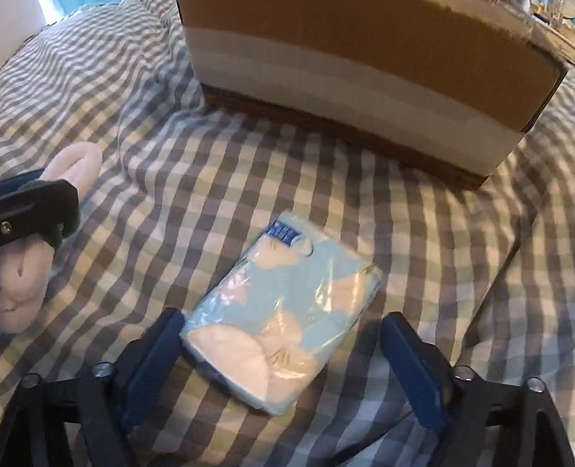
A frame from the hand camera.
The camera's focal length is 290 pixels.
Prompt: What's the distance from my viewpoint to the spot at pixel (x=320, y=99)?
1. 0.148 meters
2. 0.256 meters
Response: 1

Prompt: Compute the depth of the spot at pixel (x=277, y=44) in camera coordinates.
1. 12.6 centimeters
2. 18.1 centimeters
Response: 1

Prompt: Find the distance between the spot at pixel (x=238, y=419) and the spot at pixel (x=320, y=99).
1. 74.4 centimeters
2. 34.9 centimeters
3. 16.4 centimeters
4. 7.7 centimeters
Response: 3

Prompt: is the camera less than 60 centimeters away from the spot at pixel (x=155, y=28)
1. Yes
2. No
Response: 1

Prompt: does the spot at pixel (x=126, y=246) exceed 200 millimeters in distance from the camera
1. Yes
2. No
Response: 2

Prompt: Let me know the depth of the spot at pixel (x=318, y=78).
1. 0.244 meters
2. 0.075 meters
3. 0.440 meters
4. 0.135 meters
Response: 4

